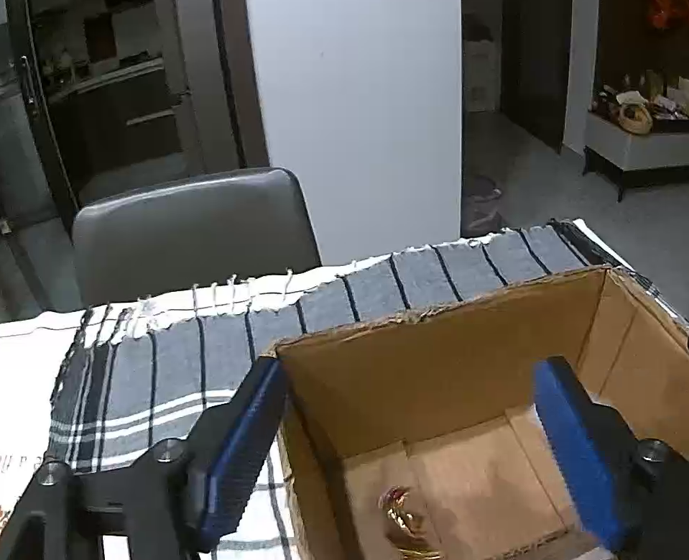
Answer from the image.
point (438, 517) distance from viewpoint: 282 mm
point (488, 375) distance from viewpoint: 298 mm
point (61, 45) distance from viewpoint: 2642 mm
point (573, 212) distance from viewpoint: 1883 mm
